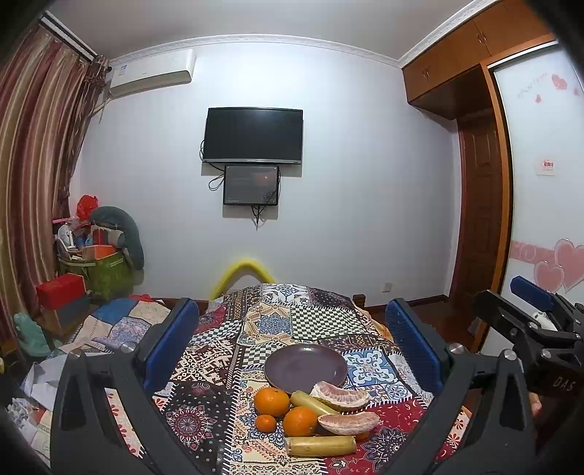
Tell me the distance from the viewpoint to the small tangerine. (Unit: mm)
278mm.
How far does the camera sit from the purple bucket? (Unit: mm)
No purple bucket in view, so I can't say.
Which one is more distant from the lens: the patchwork cloth @ (x=314, y=322) or the spot at (x=309, y=106)?
The spot at (x=309, y=106).
Does this frame include the purple plate?
Yes.
